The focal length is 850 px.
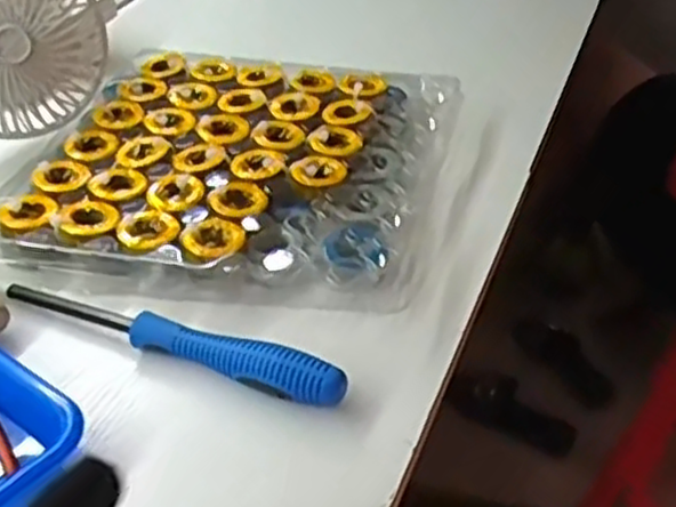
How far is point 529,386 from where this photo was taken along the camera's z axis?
1.434m

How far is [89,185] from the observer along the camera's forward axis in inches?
23.90

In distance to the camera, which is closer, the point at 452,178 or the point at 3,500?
the point at 3,500

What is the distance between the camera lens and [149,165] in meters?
0.627

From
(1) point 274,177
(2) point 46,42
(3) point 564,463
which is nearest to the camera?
(1) point 274,177

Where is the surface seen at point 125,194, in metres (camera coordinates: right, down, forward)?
(-0.149, -0.041, 0.598)

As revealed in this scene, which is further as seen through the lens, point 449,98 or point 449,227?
point 449,98

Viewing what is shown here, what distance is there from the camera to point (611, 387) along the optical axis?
4.667 ft

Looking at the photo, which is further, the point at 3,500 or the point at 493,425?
the point at 493,425

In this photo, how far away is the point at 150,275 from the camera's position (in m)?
0.575

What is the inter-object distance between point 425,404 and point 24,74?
0.420 meters

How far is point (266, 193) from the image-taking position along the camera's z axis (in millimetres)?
599

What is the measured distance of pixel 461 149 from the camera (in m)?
0.691

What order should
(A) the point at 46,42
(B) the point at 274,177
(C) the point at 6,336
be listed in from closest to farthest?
(C) the point at 6,336 → (B) the point at 274,177 → (A) the point at 46,42

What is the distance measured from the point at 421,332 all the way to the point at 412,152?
6.81 inches

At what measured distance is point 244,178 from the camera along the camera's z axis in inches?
23.84

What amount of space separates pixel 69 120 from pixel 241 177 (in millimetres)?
179

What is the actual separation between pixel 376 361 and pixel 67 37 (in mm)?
382

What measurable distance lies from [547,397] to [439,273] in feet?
3.021

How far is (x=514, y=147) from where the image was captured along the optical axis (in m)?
0.700

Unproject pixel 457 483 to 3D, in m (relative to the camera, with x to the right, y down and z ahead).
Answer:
(0.186, 0.359, 1.323)

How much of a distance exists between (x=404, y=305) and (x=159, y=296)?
0.163 meters

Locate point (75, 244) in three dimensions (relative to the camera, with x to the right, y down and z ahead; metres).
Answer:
(-0.172, -0.006, 0.562)
